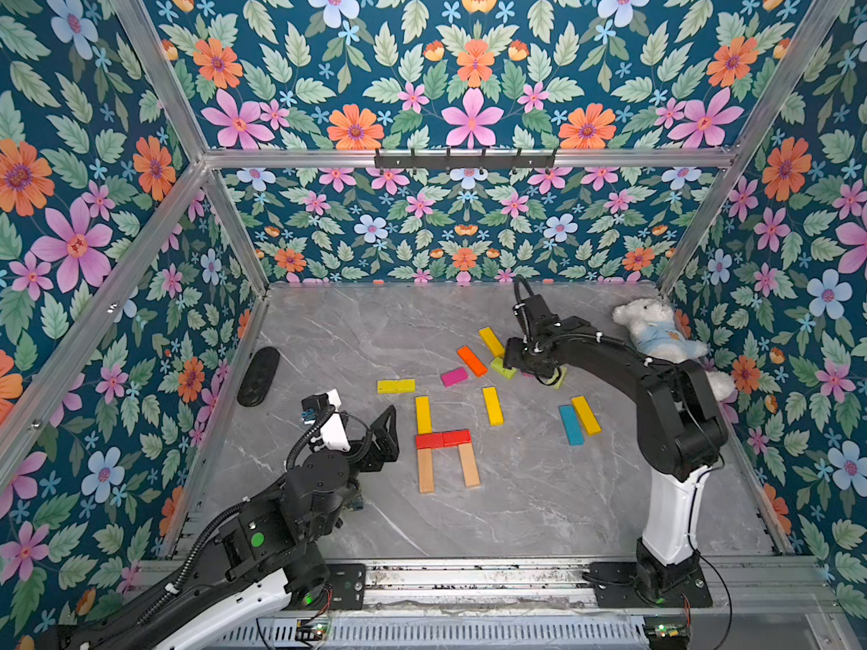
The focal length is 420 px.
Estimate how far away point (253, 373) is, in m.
1.014
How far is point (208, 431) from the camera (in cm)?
99.8
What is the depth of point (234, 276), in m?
1.140
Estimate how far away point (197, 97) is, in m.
0.860
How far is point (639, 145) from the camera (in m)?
0.942
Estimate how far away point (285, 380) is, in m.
1.030
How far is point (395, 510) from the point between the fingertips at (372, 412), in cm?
25.9
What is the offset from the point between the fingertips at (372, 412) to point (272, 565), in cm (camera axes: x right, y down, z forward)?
-8.5, 14.1, -20.6
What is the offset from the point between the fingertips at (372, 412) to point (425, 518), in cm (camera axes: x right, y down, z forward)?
8.5, 23.4, 11.7
